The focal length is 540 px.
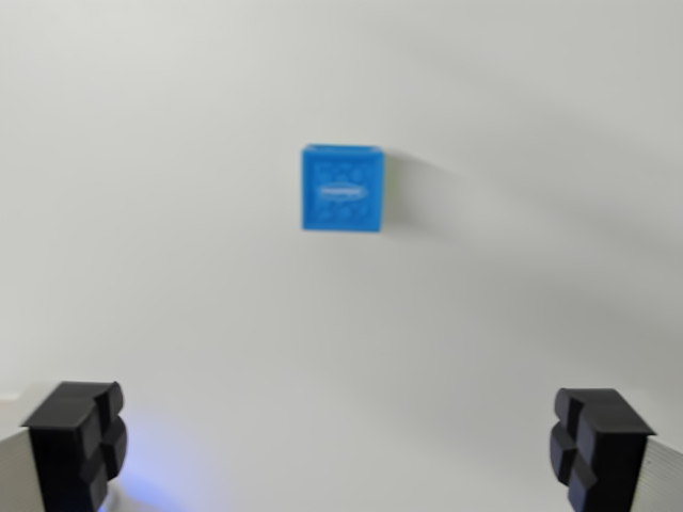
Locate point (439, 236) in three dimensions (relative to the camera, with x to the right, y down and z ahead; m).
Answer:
(0.076, -0.019, 0.466)

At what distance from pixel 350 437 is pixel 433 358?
4.46 inches

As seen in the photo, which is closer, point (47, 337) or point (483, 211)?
point (483, 211)

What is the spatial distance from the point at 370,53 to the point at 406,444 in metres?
0.356

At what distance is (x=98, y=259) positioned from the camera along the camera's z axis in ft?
1.546

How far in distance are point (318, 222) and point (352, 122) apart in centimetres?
12.0

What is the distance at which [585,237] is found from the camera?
46.7cm

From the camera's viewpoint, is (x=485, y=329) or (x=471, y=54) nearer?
(x=471, y=54)

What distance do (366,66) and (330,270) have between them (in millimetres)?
171

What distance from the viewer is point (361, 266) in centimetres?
47.3

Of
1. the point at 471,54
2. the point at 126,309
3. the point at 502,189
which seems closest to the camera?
the point at 471,54

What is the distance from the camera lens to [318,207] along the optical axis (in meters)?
0.357

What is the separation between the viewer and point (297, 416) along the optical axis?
0.514 metres

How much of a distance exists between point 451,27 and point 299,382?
331mm

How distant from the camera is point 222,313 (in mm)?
485

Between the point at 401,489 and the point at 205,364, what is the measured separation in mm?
229

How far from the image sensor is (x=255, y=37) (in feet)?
1.385

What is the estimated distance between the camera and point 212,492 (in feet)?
1.765

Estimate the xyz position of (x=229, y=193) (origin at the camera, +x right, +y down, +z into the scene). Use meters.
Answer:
(-0.102, -0.055, 0.456)

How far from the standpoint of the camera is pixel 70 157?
447 mm

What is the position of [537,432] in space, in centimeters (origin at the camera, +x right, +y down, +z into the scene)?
(17.8, 16.7, 52.0)

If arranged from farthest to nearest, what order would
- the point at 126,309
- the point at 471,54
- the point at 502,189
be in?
the point at 126,309, the point at 502,189, the point at 471,54

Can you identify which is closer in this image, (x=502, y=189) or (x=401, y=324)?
(x=502, y=189)
